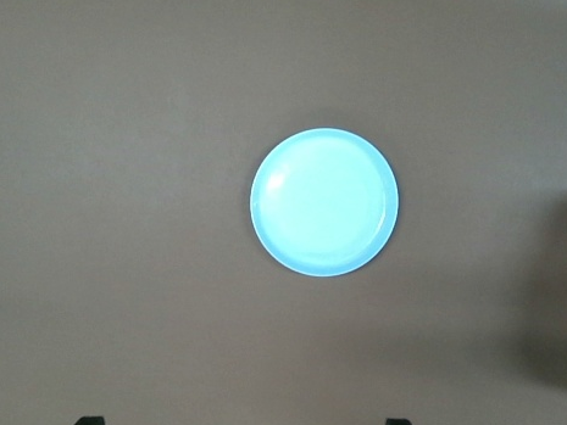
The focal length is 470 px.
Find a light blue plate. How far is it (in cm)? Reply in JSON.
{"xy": [323, 203], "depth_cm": 60.8}
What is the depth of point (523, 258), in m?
0.602
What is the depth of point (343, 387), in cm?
64.1
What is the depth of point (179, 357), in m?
0.655
